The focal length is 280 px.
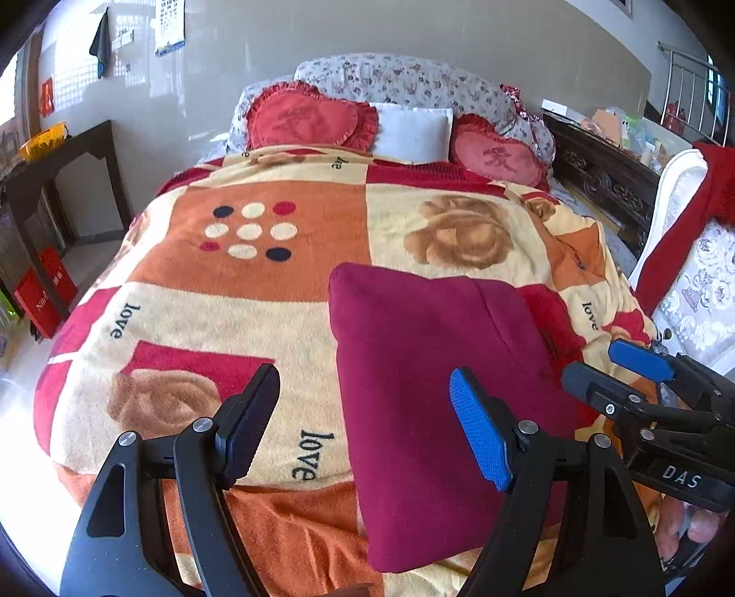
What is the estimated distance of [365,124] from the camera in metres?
0.753

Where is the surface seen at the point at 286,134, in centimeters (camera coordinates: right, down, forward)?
(-23.1, -50.2, 73.1)

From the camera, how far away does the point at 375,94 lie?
81.0 centimetres

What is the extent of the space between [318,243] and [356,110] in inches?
24.63

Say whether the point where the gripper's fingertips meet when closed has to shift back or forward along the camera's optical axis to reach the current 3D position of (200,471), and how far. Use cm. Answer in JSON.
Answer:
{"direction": "back", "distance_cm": 7.7}

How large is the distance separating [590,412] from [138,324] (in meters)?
0.526

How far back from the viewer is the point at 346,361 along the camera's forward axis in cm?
21.5

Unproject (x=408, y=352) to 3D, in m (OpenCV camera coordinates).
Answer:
(0.034, 0.039, 0.211)

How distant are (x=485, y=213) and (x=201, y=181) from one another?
51.8 cm

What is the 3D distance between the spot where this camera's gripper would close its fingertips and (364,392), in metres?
0.065

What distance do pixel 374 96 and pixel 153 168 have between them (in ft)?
4.173

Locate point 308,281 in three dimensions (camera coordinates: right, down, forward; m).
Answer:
(-0.068, -0.023, 0.344)

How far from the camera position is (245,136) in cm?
82.9

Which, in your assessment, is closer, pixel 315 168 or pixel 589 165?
pixel 315 168

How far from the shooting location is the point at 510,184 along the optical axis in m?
0.657

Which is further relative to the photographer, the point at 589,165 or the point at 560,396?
the point at 589,165

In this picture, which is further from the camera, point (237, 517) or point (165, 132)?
point (165, 132)

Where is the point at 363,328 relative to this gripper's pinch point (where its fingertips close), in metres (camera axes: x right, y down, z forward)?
(0.000, -0.012, 0.098)

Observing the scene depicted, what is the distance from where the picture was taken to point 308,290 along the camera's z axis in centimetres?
33.5

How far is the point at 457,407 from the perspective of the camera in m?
0.106

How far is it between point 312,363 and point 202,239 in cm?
26.2

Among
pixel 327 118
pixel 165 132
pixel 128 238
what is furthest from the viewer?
pixel 165 132

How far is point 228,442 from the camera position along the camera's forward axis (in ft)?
0.222

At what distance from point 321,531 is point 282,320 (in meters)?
0.215

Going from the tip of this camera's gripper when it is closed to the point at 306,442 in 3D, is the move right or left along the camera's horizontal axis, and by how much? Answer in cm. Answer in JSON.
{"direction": "left", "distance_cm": 4.7}

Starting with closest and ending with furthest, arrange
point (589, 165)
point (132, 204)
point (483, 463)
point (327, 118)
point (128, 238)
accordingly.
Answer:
point (483, 463), point (128, 238), point (327, 118), point (589, 165), point (132, 204)

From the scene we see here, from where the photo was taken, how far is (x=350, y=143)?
748mm
